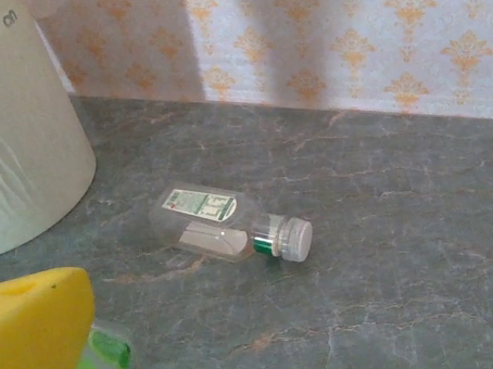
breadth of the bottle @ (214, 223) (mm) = 68
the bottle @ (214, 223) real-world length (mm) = 162
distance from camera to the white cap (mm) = 400
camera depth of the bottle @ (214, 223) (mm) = 407
